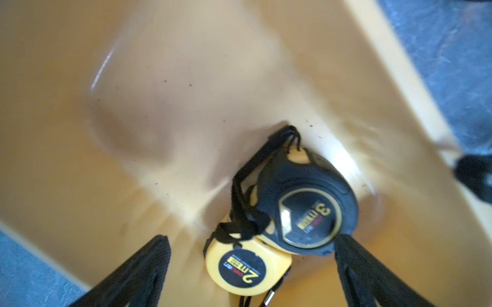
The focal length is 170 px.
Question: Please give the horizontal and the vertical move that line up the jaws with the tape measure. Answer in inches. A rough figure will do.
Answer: Right by 1 inch and up by 0 inches

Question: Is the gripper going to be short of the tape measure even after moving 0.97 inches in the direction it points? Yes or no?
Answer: No

